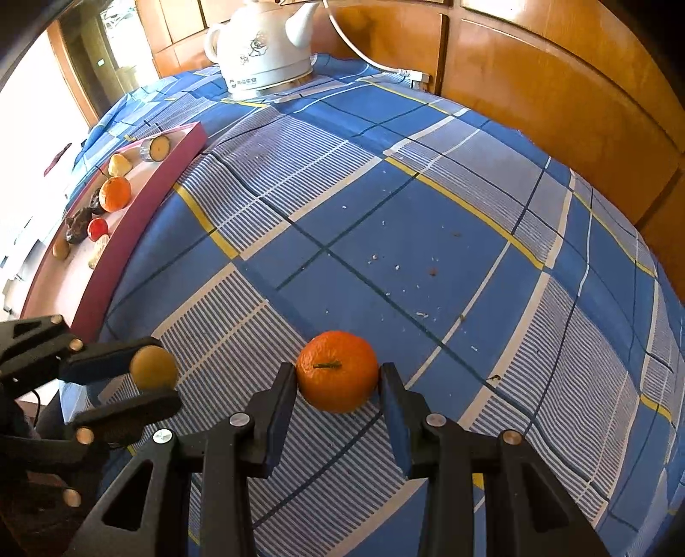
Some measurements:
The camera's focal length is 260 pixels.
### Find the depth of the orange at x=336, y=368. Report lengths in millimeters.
It's 108 mm away.

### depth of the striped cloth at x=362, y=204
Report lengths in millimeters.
191 mm, roughly.

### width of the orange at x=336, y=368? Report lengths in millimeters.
roughly 36 mm

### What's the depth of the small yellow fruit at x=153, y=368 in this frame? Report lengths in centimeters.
It's 9.1 cm away.

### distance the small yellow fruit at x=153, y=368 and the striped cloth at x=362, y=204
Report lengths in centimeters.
roughly 17.4 cm

